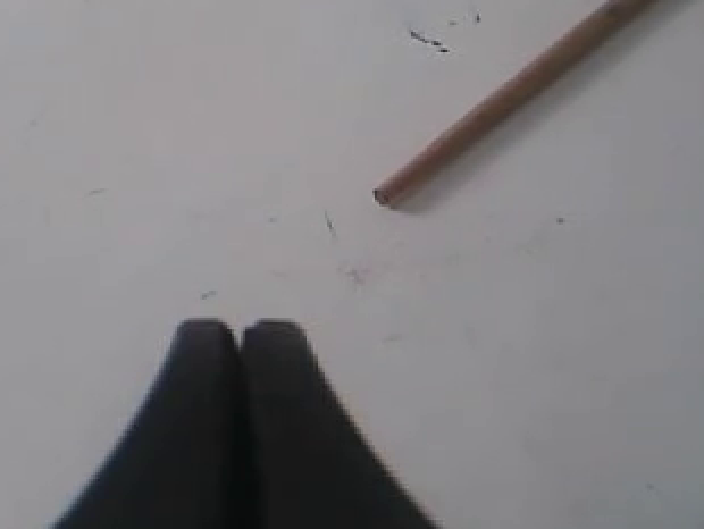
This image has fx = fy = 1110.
[request] Point x=514, y=359 — depth?
[reply] 0.266 metres.
[request] Would point x=557, y=418 be more than 0.1 metres from the camera in this shot? Reply YES or NO.
[reply] YES.
[request] For point x=223, y=423 and point x=587, y=51, whose distance to the camera is larger?
[reply] Point x=587, y=51.
